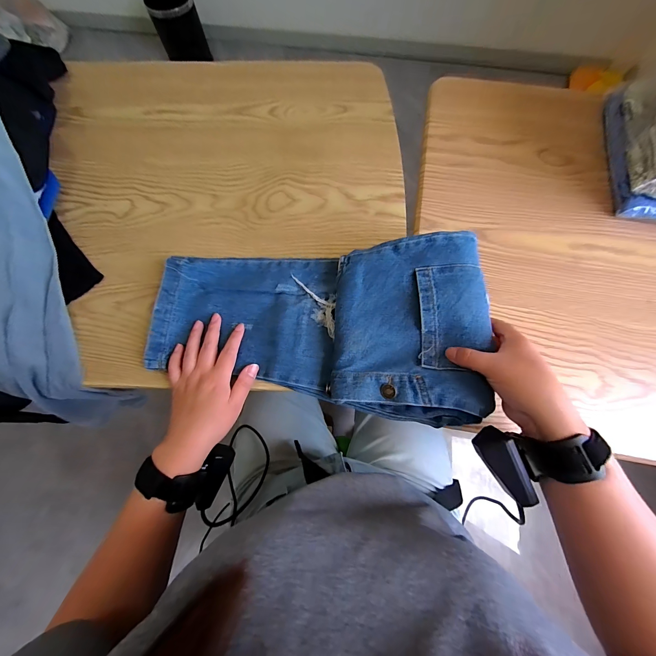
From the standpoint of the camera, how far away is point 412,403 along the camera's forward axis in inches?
12.09

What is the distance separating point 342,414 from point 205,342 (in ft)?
2.47

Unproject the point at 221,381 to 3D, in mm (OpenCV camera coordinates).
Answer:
(-124, 63, 335)

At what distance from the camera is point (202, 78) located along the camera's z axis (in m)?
0.54

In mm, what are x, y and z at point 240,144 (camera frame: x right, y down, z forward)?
(-144, -302, 469)

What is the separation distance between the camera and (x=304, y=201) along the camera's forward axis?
0.44 m

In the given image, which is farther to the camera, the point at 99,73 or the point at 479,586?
the point at 99,73

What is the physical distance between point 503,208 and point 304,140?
336 millimetres

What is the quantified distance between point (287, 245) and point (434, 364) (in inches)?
10.30

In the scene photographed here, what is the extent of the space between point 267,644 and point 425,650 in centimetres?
8.8

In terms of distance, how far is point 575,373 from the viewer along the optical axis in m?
0.35

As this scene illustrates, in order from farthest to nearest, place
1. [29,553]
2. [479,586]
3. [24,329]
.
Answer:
[29,553] → [24,329] → [479,586]

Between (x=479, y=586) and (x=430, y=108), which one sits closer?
(x=479, y=586)

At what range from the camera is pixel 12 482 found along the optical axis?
111.1cm

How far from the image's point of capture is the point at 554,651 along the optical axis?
166 mm

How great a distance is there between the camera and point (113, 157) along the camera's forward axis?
47.1 centimetres

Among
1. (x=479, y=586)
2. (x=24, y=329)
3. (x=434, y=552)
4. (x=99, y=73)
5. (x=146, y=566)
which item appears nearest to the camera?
(x=479, y=586)

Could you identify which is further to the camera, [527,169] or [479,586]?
[527,169]

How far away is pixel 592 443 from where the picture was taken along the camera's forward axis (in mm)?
237

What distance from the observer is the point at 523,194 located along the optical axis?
44.5cm

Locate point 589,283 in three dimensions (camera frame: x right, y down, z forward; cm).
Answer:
(35.3, -6.0, 38.7)

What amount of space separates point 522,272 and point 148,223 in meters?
0.55

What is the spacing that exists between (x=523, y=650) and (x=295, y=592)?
133mm
